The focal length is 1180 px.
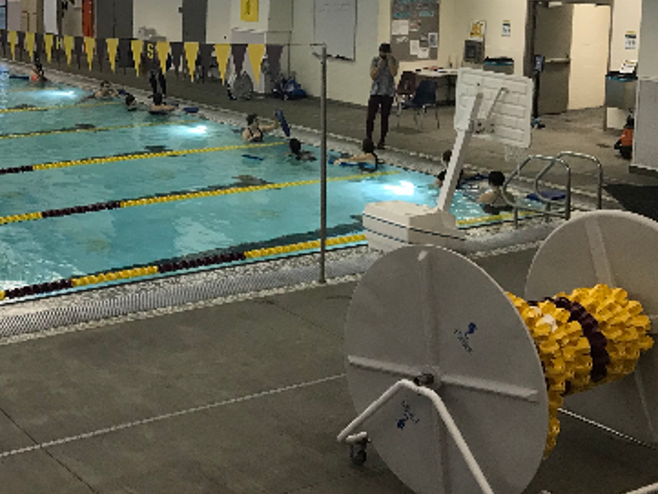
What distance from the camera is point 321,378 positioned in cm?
757

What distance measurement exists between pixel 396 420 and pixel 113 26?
2319 centimetres

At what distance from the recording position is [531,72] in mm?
19140

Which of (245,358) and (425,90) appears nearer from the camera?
(245,358)

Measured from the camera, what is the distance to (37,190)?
1374 centimetres

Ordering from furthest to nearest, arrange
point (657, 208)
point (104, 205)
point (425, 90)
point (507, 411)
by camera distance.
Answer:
point (425, 90), point (104, 205), point (657, 208), point (507, 411)

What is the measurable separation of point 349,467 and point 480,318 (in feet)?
4.41

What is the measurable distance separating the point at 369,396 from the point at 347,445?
53cm

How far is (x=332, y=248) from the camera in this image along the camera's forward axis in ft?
37.2

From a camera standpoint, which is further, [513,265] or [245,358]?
[513,265]

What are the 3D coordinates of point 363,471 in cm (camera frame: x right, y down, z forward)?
(18, 117, 624)

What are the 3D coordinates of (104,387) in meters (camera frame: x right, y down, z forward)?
(-1.39, 0.87, 7.30)

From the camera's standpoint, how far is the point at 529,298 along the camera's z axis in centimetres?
637

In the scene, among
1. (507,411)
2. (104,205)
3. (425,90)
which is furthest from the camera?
(425,90)

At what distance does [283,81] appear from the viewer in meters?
21.3

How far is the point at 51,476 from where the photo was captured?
6.05 metres

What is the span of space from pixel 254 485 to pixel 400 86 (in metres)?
13.2

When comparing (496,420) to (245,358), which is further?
(245,358)

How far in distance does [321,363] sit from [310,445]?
134 cm

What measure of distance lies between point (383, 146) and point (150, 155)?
3.18 meters

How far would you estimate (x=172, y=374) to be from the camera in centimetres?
754

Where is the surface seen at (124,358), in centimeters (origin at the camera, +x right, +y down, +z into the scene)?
(-136, 74, 781)

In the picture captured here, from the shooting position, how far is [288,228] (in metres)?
12.2
